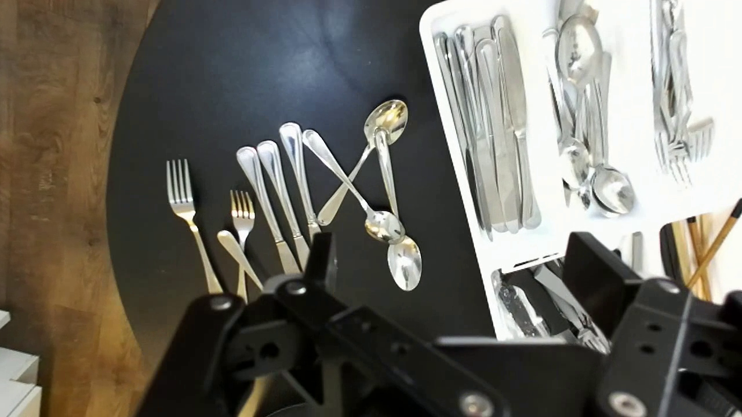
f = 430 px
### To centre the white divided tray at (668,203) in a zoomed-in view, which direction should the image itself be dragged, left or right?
left

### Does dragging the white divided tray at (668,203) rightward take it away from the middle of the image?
yes

